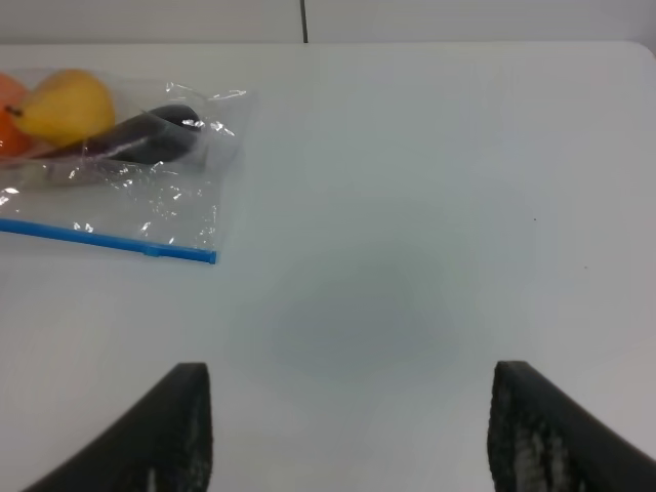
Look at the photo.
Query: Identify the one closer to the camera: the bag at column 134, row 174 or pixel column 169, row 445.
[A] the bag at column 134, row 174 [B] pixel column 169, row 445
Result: B
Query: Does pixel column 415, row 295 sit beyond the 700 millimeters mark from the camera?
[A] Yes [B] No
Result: B
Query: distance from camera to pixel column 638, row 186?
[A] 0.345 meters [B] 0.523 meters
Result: B
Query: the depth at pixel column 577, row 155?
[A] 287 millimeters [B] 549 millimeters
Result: B
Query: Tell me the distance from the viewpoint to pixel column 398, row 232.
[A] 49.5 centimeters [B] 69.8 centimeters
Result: A
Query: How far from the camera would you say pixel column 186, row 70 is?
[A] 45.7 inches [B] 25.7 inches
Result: B
